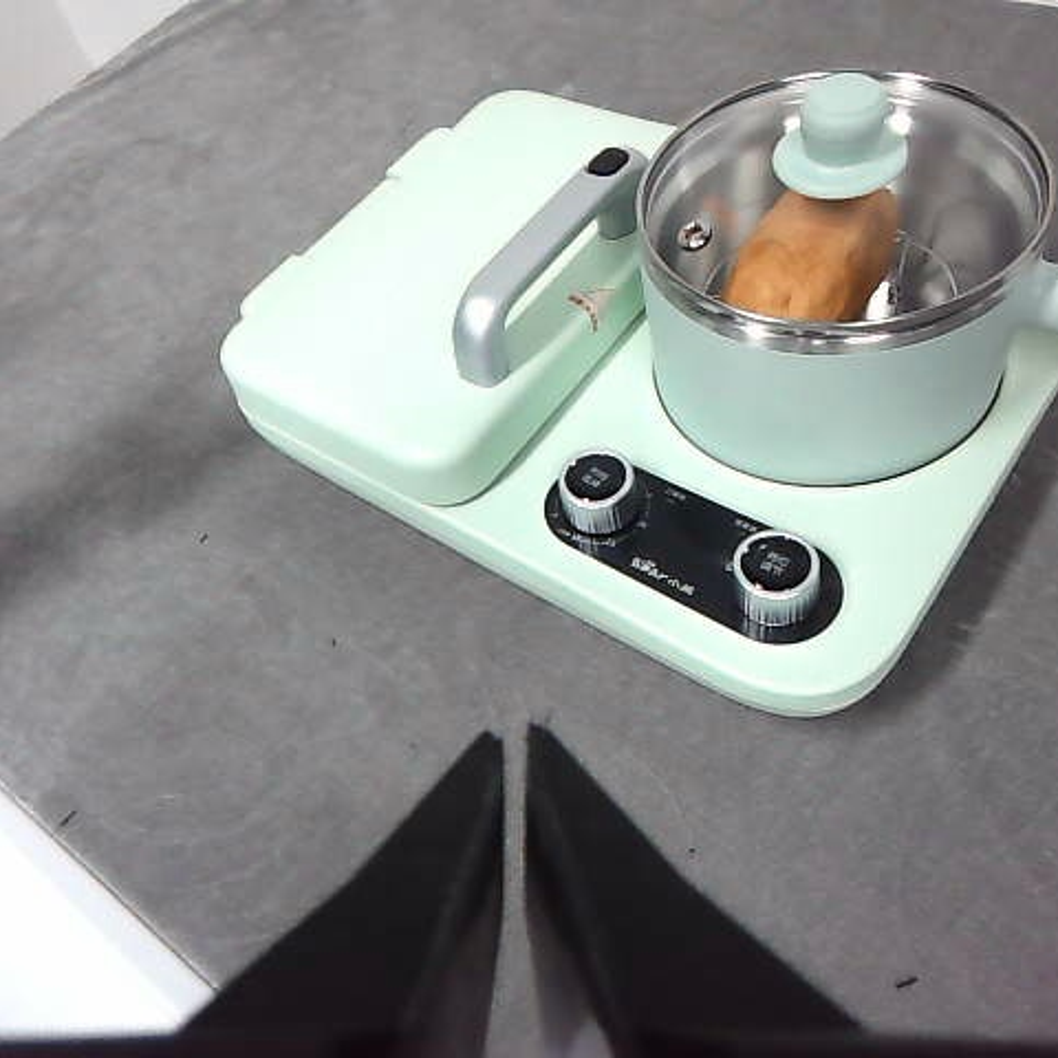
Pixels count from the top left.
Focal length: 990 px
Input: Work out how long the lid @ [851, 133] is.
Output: Along its longest axis, the lid @ [851, 133] measures 15.2 cm.
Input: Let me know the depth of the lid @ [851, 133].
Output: The lid @ [851, 133] has a depth from the camera of 36.3 cm.
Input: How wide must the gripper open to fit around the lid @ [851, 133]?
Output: In reality, the lid @ [851, 133] is 10.4 cm wide.
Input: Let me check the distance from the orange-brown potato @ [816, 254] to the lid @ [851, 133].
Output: The 3D distance between the orange-brown potato @ [816, 254] and the lid @ [851, 133] comes to 4.5 cm.
